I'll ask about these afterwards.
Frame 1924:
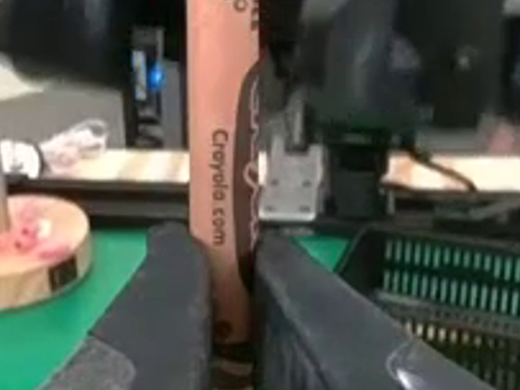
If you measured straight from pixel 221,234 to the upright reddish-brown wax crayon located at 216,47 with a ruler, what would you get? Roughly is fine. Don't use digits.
one inch
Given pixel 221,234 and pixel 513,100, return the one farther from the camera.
pixel 513,100
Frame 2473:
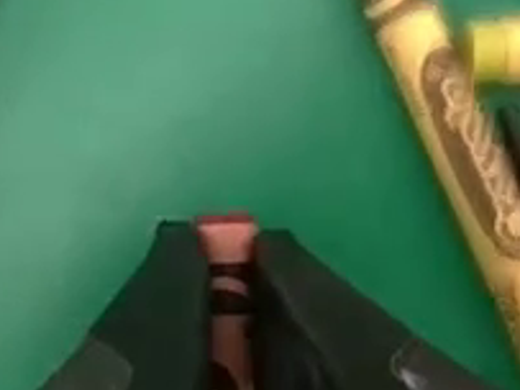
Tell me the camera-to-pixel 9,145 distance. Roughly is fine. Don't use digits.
four inches
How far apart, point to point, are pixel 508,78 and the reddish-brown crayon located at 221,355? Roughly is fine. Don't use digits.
two inches
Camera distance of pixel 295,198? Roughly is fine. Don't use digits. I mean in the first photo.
thirty inches
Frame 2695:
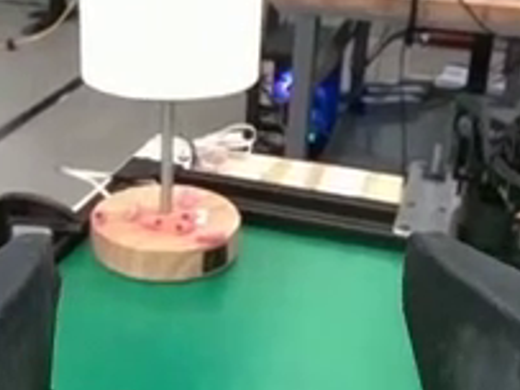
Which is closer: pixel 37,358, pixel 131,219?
pixel 37,358
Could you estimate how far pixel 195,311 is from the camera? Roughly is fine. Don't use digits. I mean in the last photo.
twenty-seven inches
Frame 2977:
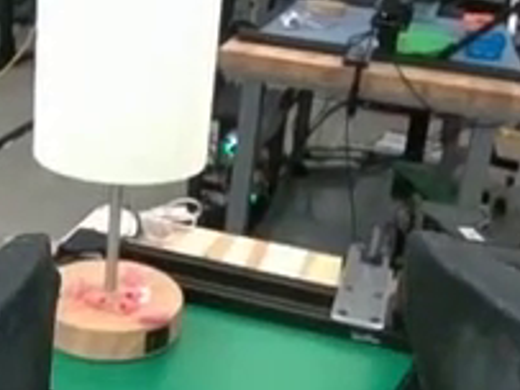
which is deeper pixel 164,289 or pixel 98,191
pixel 98,191
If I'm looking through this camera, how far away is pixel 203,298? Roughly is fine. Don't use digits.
thirty-three inches
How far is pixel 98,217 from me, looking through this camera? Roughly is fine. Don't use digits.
thirty-seven inches
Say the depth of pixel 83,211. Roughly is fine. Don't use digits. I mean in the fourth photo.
one hundred one inches
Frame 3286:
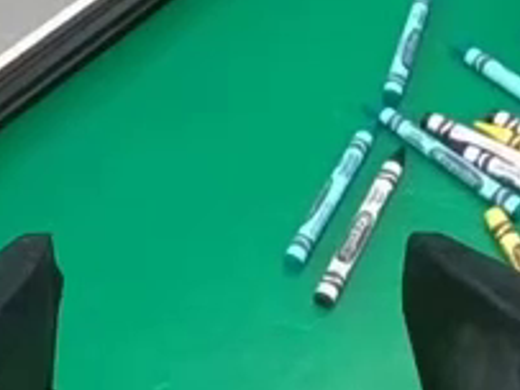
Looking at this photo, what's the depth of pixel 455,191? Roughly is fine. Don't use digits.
fifteen inches
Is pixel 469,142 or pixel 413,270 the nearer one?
pixel 413,270
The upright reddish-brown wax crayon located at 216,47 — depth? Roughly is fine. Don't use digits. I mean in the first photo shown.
four inches
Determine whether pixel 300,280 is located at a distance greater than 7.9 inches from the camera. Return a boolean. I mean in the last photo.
true
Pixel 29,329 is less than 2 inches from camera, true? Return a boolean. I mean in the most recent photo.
false
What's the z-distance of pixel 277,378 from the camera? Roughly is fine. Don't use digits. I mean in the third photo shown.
twenty-four inches
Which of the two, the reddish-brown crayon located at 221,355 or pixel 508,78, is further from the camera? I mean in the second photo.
pixel 508,78
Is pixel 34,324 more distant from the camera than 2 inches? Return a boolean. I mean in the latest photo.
true
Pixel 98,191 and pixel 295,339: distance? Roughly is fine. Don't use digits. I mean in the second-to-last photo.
eighty inches
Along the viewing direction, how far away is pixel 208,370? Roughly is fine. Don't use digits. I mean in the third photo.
twenty-four inches
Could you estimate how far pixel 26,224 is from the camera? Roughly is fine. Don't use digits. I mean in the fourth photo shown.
ninety-five inches
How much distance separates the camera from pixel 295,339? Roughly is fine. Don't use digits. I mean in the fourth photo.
thirty-one inches
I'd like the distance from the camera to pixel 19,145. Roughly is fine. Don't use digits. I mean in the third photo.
one hundred three inches
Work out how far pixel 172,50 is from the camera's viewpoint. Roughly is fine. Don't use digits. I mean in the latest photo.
seventeen inches
